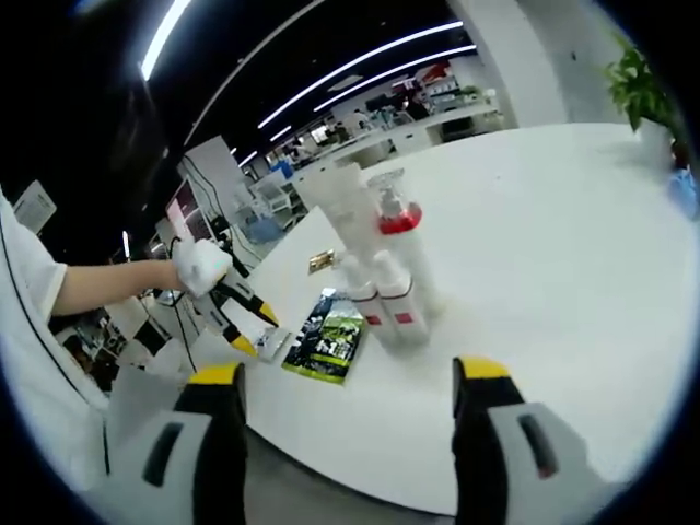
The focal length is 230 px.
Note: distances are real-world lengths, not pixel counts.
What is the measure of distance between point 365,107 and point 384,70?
110.2cm

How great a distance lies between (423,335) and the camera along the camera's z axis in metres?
0.219

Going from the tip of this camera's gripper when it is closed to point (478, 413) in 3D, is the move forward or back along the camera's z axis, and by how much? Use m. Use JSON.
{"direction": "back", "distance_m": 0.070}

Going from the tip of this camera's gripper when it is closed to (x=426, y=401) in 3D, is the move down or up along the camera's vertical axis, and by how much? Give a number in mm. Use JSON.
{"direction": "down", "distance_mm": 74}

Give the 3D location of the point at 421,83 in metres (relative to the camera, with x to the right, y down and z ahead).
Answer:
(1.543, -3.728, 3.554)

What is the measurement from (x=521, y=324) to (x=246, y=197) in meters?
4.256

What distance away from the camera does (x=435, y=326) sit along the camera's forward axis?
0.781ft

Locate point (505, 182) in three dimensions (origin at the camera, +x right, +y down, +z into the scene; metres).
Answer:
(0.351, -0.176, 0.399)

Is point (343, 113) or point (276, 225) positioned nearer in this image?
point (276, 225)

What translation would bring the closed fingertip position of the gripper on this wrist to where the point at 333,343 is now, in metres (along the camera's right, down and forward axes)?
(-0.031, 0.054, 0.161)

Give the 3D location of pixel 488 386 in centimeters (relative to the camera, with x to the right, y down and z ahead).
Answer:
(5.7, 5.1, 7.0)

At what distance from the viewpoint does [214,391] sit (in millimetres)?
74

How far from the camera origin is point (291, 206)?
11.133 feet

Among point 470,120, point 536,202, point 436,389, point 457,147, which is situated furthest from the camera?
point 470,120

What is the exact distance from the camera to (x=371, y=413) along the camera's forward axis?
187 millimetres

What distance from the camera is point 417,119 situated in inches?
110.18

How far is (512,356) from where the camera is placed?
0.524 ft

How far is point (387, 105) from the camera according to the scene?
4049 millimetres

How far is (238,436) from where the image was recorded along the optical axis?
0.062 metres

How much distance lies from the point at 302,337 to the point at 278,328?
75 mm

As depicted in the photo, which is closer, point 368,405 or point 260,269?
point 368,405

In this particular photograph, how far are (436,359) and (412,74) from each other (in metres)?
5.772

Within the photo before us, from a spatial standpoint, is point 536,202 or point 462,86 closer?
point 536,202

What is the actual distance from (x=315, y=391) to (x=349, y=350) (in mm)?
66

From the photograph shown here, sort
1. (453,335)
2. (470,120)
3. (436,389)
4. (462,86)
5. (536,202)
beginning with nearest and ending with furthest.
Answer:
(436,389), (453,335), (536,202), (470,120), (462,86)

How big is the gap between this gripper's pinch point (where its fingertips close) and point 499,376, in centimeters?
7.6

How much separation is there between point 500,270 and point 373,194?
19.1 cm
